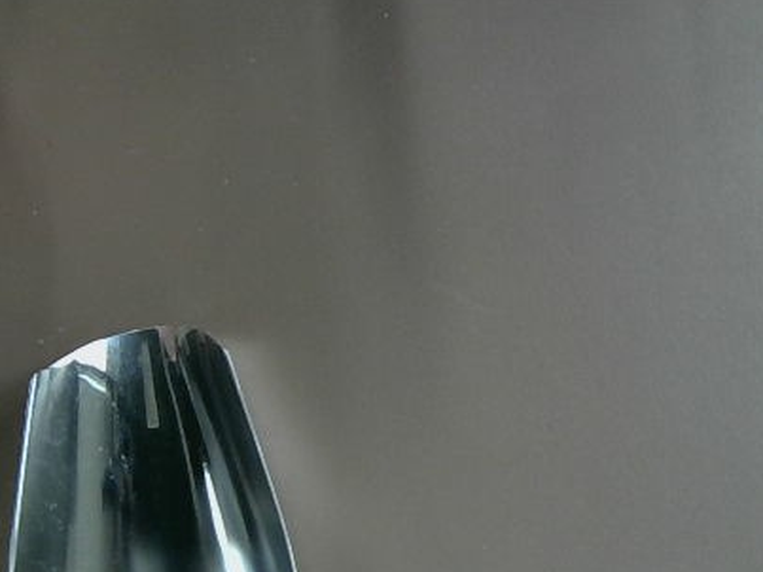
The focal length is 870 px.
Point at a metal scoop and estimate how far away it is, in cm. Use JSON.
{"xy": [158, 548], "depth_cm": 29.6}
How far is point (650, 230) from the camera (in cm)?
31.0
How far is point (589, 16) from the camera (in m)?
0.313
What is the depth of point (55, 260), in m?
0.320
